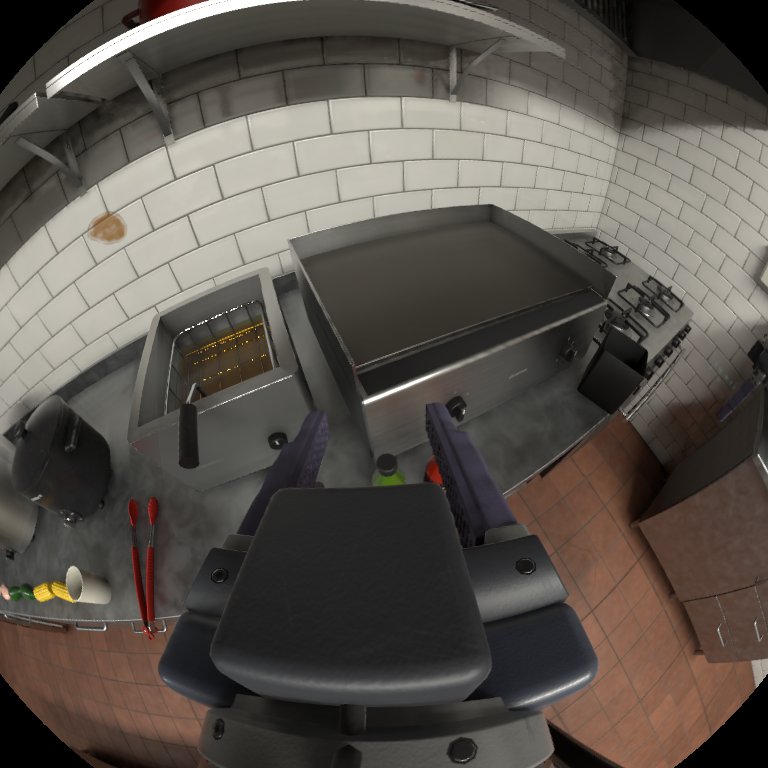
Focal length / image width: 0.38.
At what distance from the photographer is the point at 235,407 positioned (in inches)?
12.79

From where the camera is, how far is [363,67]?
1.338 feet

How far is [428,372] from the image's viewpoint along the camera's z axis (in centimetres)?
36.3

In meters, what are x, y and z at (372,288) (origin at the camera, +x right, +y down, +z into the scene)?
(-0.019, -0.161, 0.470)

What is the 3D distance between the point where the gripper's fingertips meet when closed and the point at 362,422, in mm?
226

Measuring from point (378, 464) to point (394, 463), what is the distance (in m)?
0.02

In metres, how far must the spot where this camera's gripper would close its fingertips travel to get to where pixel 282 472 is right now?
0.07

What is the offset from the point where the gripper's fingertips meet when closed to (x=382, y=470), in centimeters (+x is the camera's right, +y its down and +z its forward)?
(0.3, 7.4, 14.4)

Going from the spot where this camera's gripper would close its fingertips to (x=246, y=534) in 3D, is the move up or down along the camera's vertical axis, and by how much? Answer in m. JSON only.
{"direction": "down", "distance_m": 0.025}

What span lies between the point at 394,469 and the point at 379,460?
20 mm

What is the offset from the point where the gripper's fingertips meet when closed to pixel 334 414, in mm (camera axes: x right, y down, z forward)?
(-88, 36, 365)

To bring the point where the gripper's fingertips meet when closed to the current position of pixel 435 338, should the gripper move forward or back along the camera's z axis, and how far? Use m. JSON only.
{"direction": "forward", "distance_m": 0.220}

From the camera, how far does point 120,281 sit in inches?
20.77

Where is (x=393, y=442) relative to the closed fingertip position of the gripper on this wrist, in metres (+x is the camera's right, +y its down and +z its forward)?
(0.019, 0.067, 0.262)

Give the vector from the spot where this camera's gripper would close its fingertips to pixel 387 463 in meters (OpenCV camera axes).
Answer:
(0.008, 0.068, 0.148)

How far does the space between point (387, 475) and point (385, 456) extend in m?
0.02

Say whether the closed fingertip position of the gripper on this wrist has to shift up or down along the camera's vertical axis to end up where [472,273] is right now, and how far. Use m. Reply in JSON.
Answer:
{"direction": "up", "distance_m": 0.226}

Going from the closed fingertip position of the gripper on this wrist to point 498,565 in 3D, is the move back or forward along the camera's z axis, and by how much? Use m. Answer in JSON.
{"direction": "back", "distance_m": 0.118}

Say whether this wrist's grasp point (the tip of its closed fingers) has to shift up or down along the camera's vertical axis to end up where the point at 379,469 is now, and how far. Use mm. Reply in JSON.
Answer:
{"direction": "down", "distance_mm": 74}

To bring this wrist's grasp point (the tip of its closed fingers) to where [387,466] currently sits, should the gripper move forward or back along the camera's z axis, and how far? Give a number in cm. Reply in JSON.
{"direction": "forward", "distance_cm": 14.6}
